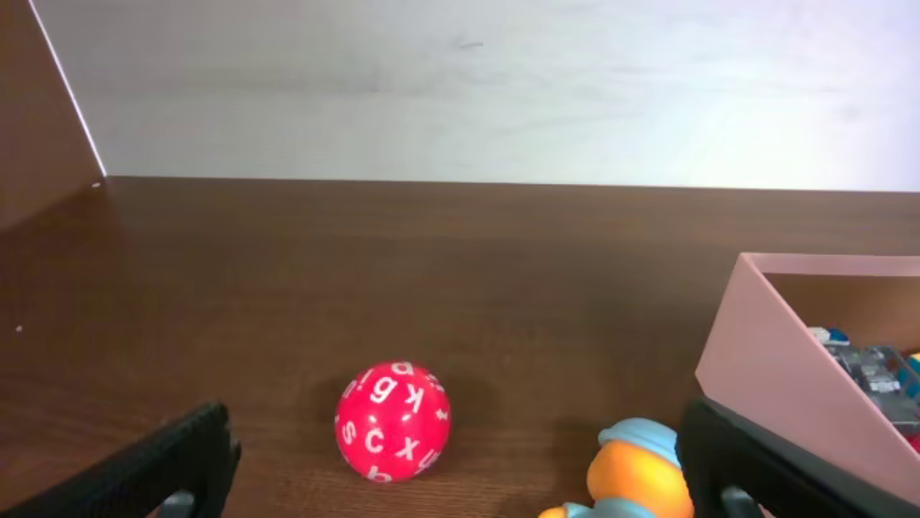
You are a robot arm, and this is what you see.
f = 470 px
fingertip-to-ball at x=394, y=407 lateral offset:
Left: 0.034 meters
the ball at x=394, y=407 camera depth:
0.239 meters
